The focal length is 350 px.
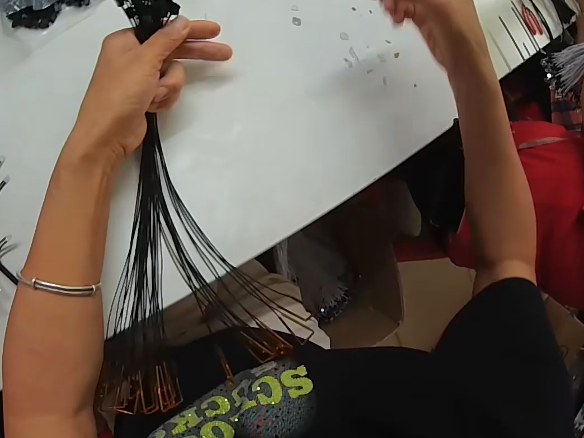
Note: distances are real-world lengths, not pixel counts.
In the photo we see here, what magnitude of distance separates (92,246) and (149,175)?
7.9cm

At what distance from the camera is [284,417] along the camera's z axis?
24.2cm

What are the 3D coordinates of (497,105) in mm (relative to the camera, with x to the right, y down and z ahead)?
(189, -95, 256)

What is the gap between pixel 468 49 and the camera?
231 millimetres

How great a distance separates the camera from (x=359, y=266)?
3.592 ft

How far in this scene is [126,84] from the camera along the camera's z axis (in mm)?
193

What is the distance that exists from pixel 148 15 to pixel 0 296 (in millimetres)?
260

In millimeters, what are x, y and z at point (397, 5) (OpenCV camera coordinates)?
(101, -180, 248)

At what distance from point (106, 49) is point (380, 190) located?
820 mm

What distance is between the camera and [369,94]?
0.345 metres

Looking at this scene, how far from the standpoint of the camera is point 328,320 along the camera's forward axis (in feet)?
3.584

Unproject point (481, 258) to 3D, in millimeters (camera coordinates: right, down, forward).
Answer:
(209, 44, 333)

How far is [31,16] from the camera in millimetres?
216

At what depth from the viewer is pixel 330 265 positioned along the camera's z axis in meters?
1.104

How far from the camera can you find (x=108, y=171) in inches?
8.34
